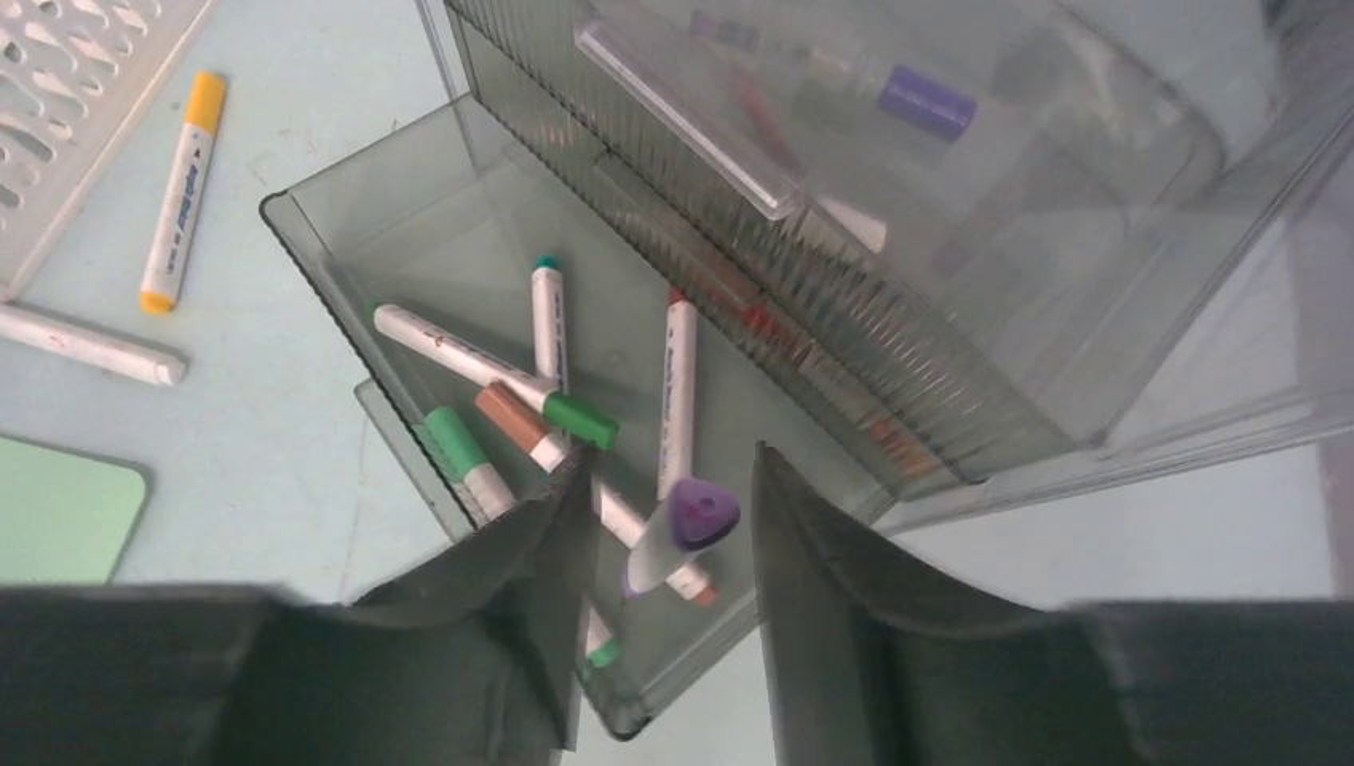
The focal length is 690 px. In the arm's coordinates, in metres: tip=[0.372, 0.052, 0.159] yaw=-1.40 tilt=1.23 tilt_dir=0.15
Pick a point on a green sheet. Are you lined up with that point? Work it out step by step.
Green sheet: at (72, 498)
Spot straight below the gripper: (654, 538)
Error right in the picture ≈ -0.235 m
Error up in the picture ≈ 0.013 m
Picture right, in the arm's axes = (cos(yaw), sin(yaw)) = (cos(-1.40), sin(-1.40)) = (0.170, -0.985)
Picture up, in the arm's axes = (-sin(yaw), cos(yaw)) = (0.985, 0.170)
Move = error right × picture right + error up × picture up = -0.235 × (0.170, -0.985) + 0.013 × (0.985, 0.170) = (-0.027, 0.234) m
Goal = tip + move = (0.372, 0.052) + (-0.027, 0.234) = (0.345, 0.286) m
Distance to move = √((-0.027)² + 0.234²) = 0.236 m
Lined up (within 0.02 m)? 0.236 ≥ 0.02, so no
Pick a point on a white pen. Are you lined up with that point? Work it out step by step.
White pen: at (181, 206)
Spot straight below the gripper: (654, 538)
Error right in the picture ≈ -0.216 m
Error up in the picture ≈ 0.144 m
Picture right, in the arm's axes = (cos(yaw), sin(yaw)) = (cos(-1.40), sin(-1.40)) = (0.170, -0.985)
Picture up, in the arm's axes = (-sin(yaw), cos(yaw)) = (0.985, 0.170)
Move = error right × picture right + error up × picture up = -0.216 × (0.170, -0.985) + 0.144 × (0.985, 0.170) = (0.105, 0.237) m
Goal = tip + move = (0.372, 0.052) + (0.105, 0.237) = (0.477, 0.289) m
Distance to move = √(0.105² + 0.237²) = 0.259 m
Lined up (within 0.02 m)? 0.259 ≥ 0.02, so no
